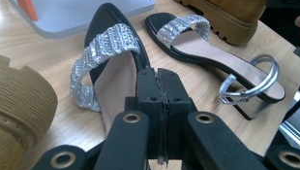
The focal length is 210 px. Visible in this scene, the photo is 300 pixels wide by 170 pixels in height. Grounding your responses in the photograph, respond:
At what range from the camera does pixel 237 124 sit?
307 millimetres

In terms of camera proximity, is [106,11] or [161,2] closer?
[106,11]

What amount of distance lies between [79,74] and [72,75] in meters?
0.011

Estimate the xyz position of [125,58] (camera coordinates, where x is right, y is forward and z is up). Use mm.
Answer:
(-24, 198, 25)

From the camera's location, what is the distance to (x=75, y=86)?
21.0 centimetres

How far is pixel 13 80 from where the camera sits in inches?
5.49

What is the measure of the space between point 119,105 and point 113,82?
0.082 ft

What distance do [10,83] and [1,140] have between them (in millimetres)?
38

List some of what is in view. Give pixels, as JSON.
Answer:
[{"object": "silver-strapped sandal", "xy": [106, 60]}]

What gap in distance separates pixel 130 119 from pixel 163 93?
0.024m

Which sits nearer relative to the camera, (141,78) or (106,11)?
(141,78)

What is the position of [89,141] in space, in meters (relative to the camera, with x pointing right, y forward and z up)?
(-0.064, 0.217, -0.059)

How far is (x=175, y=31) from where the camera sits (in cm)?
33.3

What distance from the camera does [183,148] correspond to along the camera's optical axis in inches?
3.43

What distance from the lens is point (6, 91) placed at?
134 millimetres

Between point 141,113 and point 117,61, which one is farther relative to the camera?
point 117,61

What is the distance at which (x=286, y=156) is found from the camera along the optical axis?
0.202 ft

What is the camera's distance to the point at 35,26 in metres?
0.278
